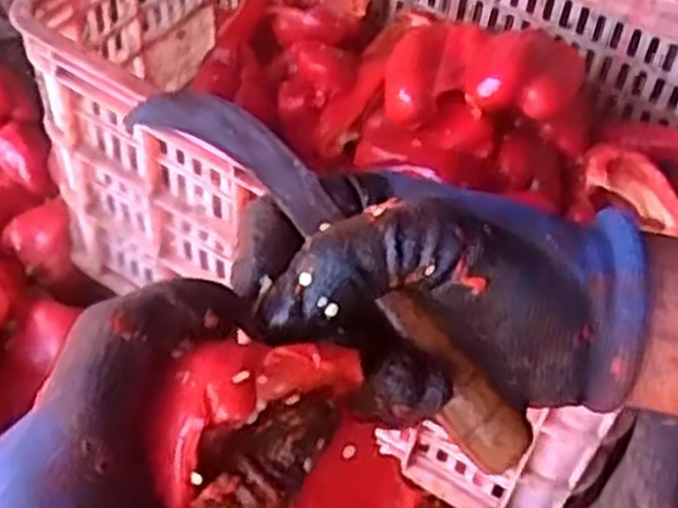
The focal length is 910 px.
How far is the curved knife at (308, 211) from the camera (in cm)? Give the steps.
Edge pixels: (160, 95), (527, 454)
Actual size parallel to the image plane ≈ 18.0 cm
Size in the image = √((527 - 160)² + (454 - 95)²) = 513 px
Distance = focal length · actual size / size in the image = 910 · 18.0 / 513 = 31.9 cm
